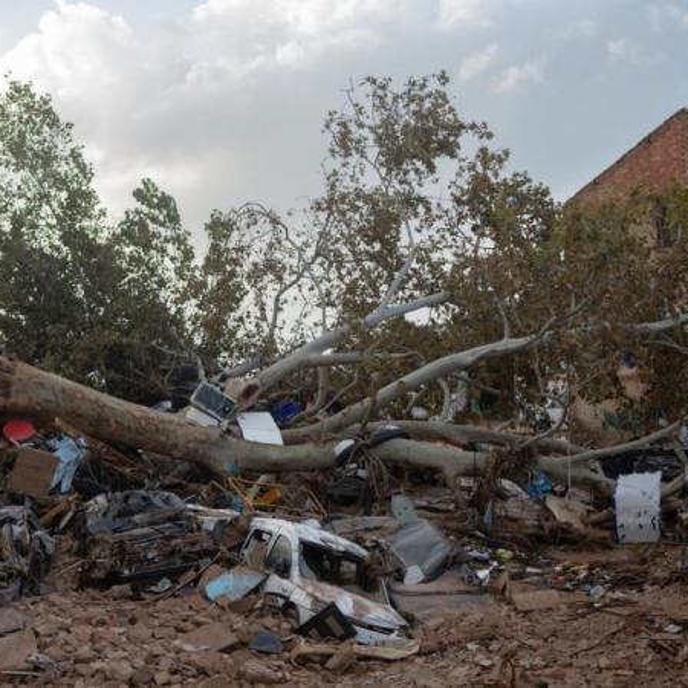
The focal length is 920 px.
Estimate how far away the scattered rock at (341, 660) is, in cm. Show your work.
Opposite edges: (328, 670), (353, 648)
True span ≈ 27.8 cm
Apparent span = √((353 − 328)² + (670 − 648)²) = 33 px
Depth = focal length × true span / apparent span = 920 × 27.8 / 33 = 775.0 cm
